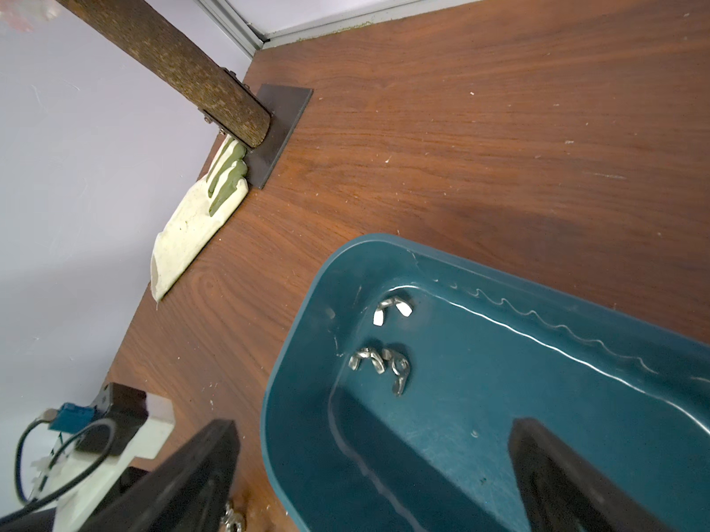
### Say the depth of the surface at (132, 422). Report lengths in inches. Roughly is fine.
Close to 8 inches.

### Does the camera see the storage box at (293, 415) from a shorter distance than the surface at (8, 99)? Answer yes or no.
Yes.

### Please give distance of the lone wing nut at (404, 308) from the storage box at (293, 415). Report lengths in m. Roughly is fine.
Around 0.11 meters.

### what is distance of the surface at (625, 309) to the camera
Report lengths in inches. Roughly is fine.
Somewhere near 7 inches.

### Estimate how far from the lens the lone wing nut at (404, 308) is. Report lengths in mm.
Approximately 234 millimeters.

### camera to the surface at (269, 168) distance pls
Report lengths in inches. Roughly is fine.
16 inches, roughly.

